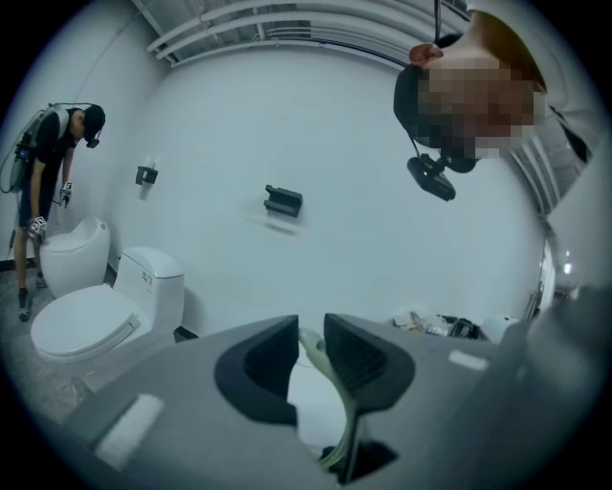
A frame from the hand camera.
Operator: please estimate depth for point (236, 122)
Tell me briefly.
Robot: 69.9 centimeters.
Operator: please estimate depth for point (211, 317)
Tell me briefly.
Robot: 75.2 centimeters.
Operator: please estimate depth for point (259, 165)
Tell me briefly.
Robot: 71.0 centimeters.
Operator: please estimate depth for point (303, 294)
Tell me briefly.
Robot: 73.0 centimeters.
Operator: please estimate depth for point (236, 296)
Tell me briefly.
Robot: 74.2 centimeters.
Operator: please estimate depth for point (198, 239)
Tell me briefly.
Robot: 73.8 centimeters.
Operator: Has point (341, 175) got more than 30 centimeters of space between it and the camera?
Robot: Yes.
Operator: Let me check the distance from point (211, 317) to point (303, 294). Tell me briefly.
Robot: My estimate is 61.5 centimeters.
